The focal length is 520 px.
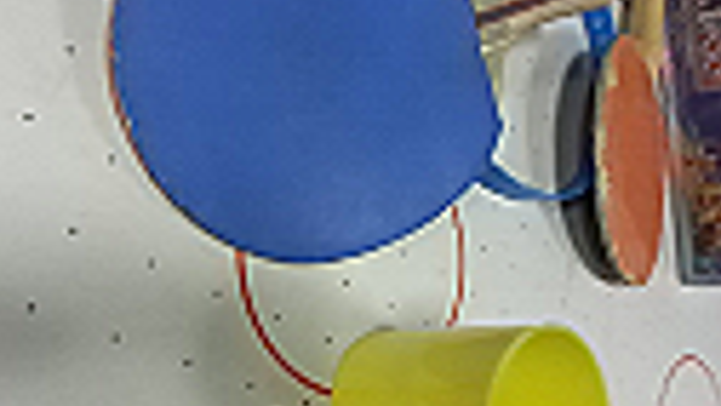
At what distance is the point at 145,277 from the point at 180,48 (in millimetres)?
77

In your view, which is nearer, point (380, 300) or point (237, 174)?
point (237, 174)

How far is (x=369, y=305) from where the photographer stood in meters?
0.227

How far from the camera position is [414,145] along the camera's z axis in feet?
0.743

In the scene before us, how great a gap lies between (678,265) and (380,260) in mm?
302

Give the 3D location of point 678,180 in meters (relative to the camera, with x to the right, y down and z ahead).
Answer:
(0.256, -0.018, 0.419)

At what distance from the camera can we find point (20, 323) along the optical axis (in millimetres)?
152

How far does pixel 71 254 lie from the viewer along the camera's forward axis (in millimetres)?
162

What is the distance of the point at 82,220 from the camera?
0.543ft

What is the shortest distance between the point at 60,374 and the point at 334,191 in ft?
0.366

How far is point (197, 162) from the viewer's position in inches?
6.98

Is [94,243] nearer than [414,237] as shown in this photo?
Yes

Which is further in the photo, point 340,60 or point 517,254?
point 517,254

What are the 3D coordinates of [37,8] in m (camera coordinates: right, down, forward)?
(-0.103, -0.062, 0.167)

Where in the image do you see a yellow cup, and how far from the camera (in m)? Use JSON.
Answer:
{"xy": [472, 403], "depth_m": 0.152}

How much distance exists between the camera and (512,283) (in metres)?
0.287

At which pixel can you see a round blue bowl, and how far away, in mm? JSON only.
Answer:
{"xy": [294, 94], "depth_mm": 197}

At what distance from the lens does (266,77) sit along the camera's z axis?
190 millimetres

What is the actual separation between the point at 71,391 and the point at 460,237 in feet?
0.600
